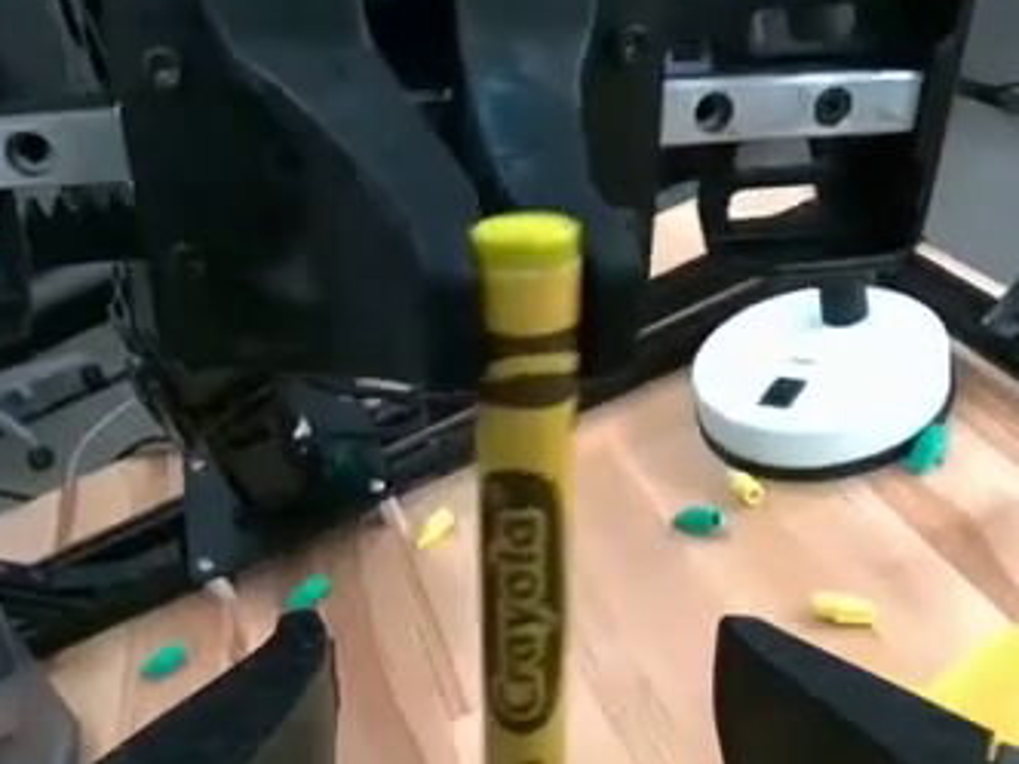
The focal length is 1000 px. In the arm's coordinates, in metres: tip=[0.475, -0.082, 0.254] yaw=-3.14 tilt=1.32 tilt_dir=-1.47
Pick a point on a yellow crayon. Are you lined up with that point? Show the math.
Yellow crayon: at (520, 578)
Spot straight below the gripper: (545, 655)
Error right in the image ≈ 0.002 m
Error up in the image ≈ -0.007 m (as if seen from straight overhead; perspective puts the point's pixel above the landing spot)
Image right, in the arm's axes = (cos(yaw), sin(yaw)) = (cos(-3.14), sin(-3.14)) = (-1.000, -0.002)
Image up, in the arm's axes = (-sin(yaw), cos(yaw)) = (0.002, -1.000)
Move = error right · image right + error up · image up = 0.002 · (-1.000, -0.002) + (-0.007) · (0.002, -1.000) = (-0.002, 0.007) m
Goal = tip + move = (0.475, -0.082) + (-0.002, 0.007) = (0.473, -0.075) m
Length of the move = √((-0.002)² + 0.007²) = 0.007 m
Lined up (within 0.02 m)? 0.007 < 0.02, so yes
